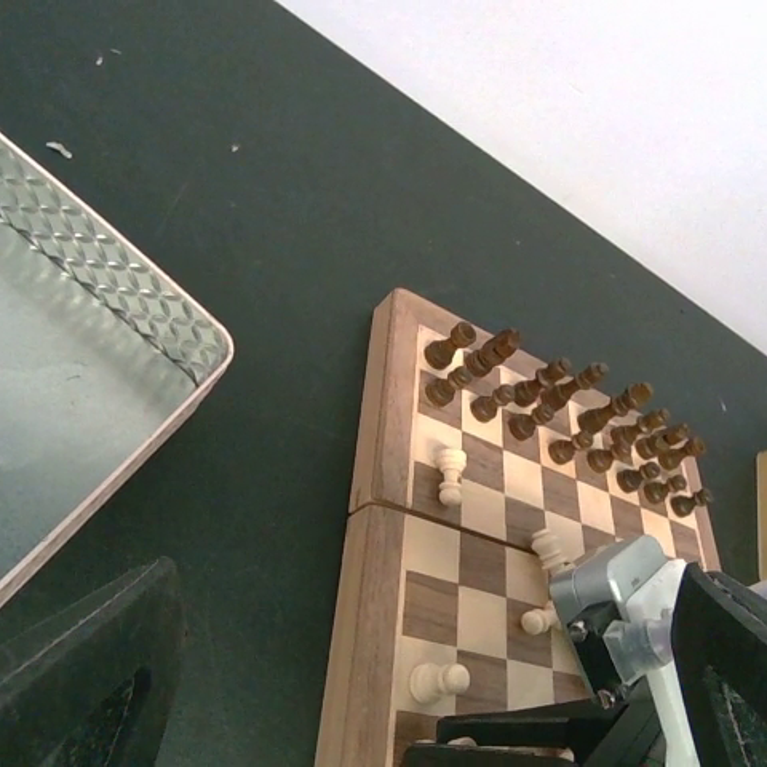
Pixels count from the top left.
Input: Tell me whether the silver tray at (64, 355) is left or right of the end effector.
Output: left
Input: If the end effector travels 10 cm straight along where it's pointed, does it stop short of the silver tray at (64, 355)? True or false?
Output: true
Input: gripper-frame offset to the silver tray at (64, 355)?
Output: left by 15.9 cm / down by 3.1 cm / forward by 17.2 cm
